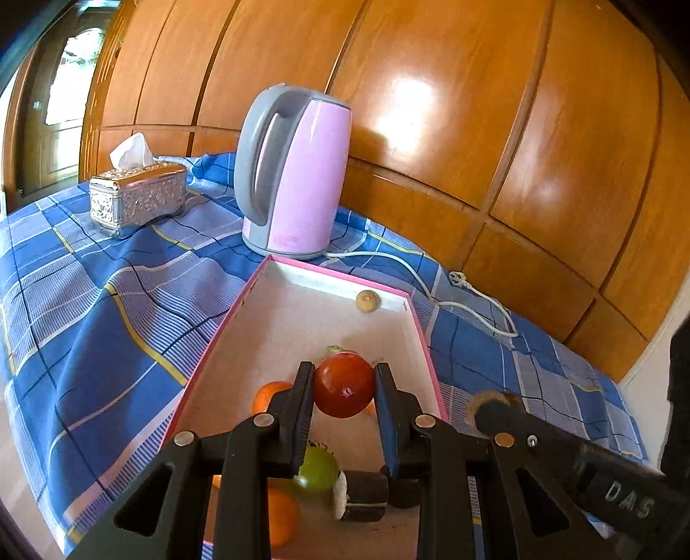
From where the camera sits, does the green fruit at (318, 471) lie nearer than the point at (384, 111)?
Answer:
Yes.
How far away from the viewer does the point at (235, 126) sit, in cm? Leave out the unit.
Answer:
52.1
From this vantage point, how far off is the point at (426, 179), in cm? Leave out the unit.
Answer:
47.1
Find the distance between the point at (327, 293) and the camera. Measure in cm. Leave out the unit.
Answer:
33.3
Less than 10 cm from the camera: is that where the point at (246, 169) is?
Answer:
No.
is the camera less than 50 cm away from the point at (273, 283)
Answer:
Yes.
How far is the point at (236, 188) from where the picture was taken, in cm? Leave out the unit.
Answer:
27.6
